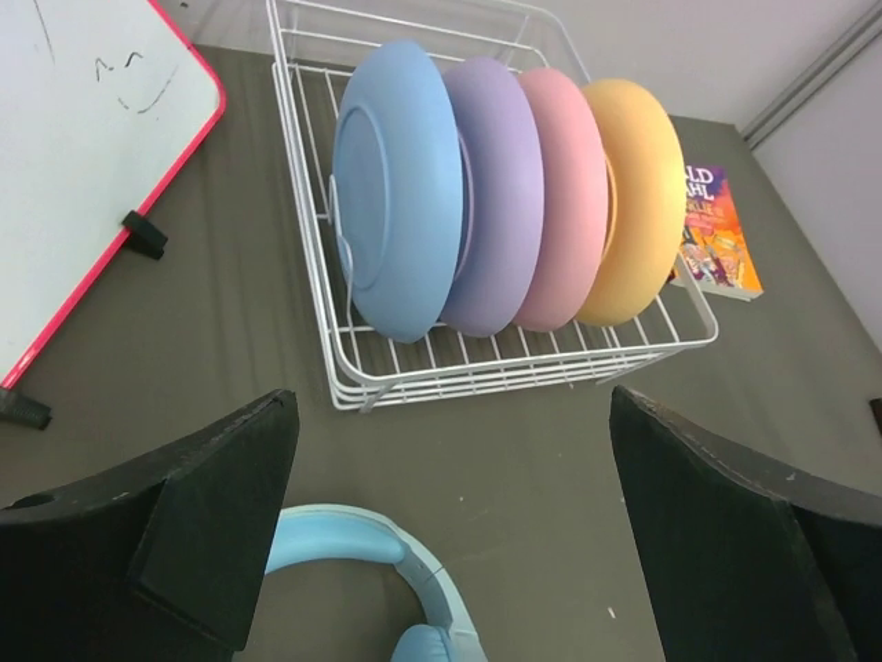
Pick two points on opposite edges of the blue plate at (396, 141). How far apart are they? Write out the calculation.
Real size ≈ 18.4 cm
Edges: (389, 43), (408, 341)
Apparent size = sqrt((408 - 389)^2 + (341 - 43)^2) = 299 px
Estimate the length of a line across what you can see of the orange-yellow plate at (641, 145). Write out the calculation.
Real size ≈ 17.1 cm
Edges: (629, 318), (636, 84)
Apparent size = sqrt((636 - 629)^2 + (318 - 84)^2) = 234 px
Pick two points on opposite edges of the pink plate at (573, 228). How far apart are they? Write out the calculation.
Real size ≈ 17.0 cm
Edges: (559, 326), (564, 75)
Apparent size = sqrt((564 - 559)^2 + (326 - 75)^2) = 251 px
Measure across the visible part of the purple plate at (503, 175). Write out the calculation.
Real size ≈ 17.5 cm
Edges: (491, 334), (494, 61)
Apparent size = sqrt((494 - 491)^2 + (334 - 61)^2) = 273 px
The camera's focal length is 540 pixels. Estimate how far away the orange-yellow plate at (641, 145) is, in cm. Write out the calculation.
Depth = focal length * real size / apparent size = 540 * 17.1 / 234 = 39.5 cm
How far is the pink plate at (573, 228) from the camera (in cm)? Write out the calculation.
Depth = focal length * real size / apparent size = 540 * 17.0 / 251 = 36.6 cm
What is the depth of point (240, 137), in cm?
48.9
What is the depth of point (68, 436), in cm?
33.0
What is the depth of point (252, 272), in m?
0.429
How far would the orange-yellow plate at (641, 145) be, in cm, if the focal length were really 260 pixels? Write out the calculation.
Depth = focal length * real size / apparent size = 260 * 17.1 / 234 = 19.0 cm
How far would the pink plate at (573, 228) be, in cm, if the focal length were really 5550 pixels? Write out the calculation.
Depth = focal length * real size / apparent size = 5550 * 17.0 / 251 = 375.9 cm
